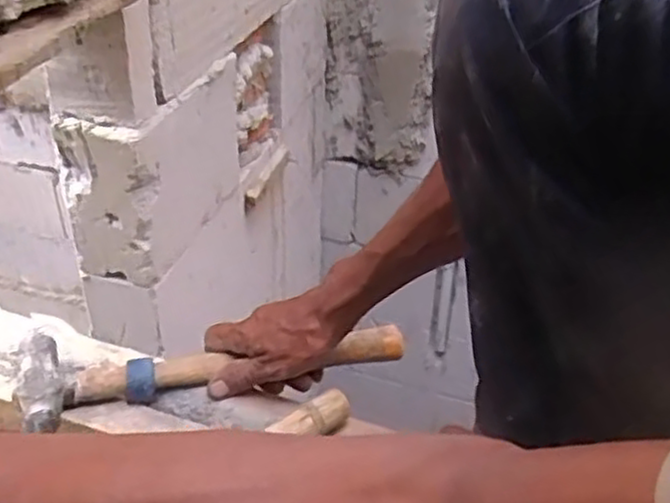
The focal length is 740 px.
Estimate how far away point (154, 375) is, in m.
0.646
